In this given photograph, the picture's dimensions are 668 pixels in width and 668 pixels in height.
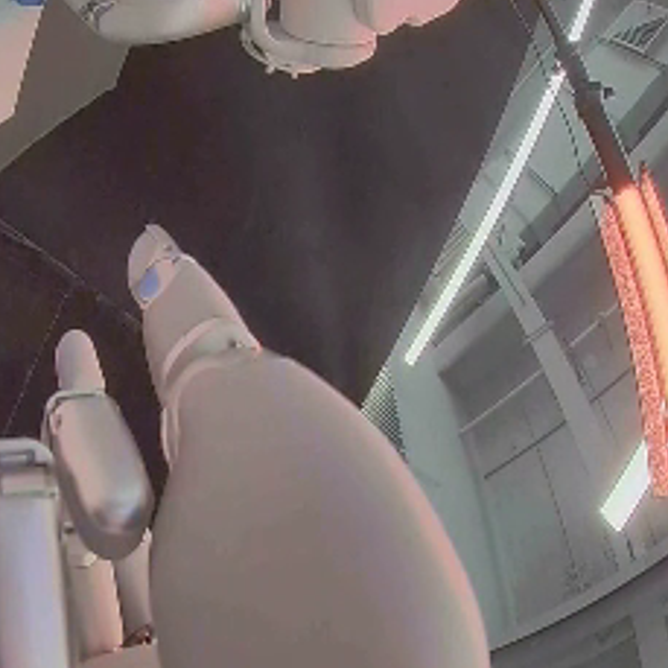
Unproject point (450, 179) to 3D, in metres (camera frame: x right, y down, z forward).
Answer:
(0.424, -0.430, 1.384)

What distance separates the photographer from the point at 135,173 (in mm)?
922

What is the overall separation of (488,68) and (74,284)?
58.16 inches

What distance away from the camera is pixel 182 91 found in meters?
0.927

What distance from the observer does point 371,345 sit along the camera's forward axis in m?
1.432

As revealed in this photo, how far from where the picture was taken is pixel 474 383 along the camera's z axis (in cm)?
321.8

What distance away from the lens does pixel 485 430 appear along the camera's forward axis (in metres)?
3.103

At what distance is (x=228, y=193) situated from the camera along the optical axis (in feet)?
3.488

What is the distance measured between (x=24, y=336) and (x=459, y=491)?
8.204 feet

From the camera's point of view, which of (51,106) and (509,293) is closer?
(51,106)

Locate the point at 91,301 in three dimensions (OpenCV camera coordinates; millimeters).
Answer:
(-594, -81, 857)

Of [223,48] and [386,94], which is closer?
[223,48]

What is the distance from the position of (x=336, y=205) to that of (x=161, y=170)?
0.525 meters

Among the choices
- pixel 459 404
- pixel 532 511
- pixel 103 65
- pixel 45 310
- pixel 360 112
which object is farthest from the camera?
pixel 459 404

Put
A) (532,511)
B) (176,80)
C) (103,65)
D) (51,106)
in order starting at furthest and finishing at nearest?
(532,511), (176,80), (103,65), (51,106)

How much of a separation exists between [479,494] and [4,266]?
3.060 metres

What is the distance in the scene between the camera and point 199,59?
92.4 centimetres

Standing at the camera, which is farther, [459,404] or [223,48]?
[459,404]

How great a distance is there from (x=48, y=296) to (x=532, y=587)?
2.929 metres

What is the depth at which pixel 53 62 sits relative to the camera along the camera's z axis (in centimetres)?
33.2

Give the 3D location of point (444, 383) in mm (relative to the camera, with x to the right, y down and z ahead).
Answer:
(925, 303, 3296)

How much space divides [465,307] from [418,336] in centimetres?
82.1

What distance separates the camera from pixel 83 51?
403 millimetres
